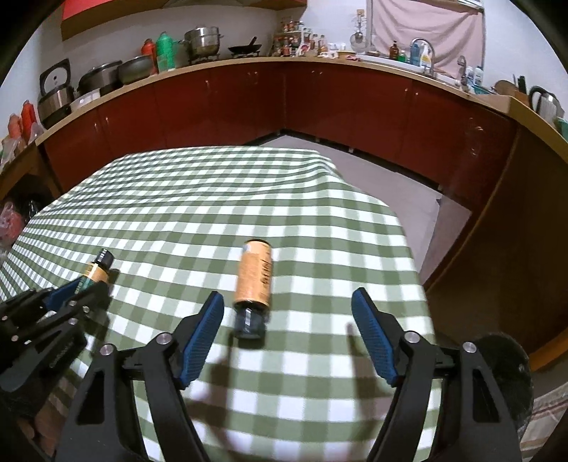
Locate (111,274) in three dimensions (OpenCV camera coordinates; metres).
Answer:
(-0.180, 0.035, 0.167)

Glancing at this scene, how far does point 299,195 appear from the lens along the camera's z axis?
0.794 feet

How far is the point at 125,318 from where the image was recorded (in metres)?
0.137

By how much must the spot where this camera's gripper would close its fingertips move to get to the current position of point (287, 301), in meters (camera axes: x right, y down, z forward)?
(-0.001, 0.006, 0.019)

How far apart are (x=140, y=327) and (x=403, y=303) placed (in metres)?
0.207

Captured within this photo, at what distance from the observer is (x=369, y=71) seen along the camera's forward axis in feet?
3.527

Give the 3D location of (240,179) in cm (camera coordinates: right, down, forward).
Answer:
(-6.7, -8.6, 29.7)

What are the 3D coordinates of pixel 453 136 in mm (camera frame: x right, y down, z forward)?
(1086, -676, 1003)

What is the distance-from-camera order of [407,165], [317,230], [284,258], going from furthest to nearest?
[407,165]
[317,230]
[284,258]

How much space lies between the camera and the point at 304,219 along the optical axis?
21.0 cm

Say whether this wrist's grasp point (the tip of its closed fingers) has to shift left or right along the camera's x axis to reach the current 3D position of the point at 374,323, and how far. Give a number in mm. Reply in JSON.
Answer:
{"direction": "right", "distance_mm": 37}

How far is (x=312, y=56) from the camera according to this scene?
4.702 feet

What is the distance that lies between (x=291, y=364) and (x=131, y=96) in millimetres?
1332

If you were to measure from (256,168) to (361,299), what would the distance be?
0.898 feet

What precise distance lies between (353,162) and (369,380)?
1.658 metres

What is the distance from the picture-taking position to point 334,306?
0.144 m

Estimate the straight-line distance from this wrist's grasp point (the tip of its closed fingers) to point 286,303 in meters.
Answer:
0.020

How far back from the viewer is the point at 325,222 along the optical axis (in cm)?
20.4

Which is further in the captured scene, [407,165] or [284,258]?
[407,165]

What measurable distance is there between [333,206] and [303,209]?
3.2cm

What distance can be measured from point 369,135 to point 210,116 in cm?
114.1

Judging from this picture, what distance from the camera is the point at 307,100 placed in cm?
152.2

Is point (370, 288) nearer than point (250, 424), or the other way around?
point (250, 424)

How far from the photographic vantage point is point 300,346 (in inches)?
4.92

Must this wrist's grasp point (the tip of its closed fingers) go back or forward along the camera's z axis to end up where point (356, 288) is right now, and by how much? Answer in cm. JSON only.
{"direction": "forward", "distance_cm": 2.6}

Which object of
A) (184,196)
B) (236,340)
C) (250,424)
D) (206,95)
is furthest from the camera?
(206,95)

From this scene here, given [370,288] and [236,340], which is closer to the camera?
[236,340]
